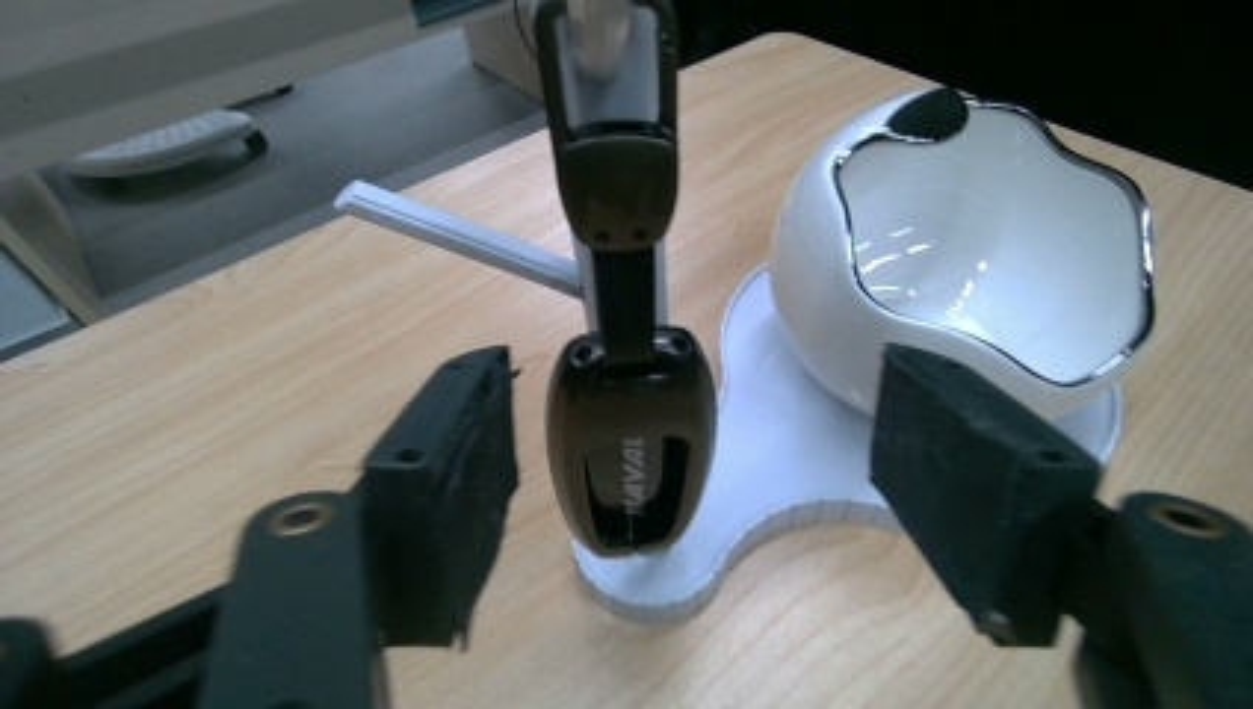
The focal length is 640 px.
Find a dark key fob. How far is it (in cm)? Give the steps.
Pixel: (633, 415)
Endpoints: (552, 451), (713, 431)
Apparent size = √((713 - 552)² + (451 - 431)²) = 162 px
True size ≈ 3.8 cm
Depth = focal length × true size / apparent size = 640 × 3.8 / 162 = 15.0 cm
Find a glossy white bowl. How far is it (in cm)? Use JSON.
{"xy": [964, 246], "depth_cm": 27.8}
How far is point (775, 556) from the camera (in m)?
0.240
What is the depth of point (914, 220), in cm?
27.8
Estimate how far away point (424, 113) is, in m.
1.741
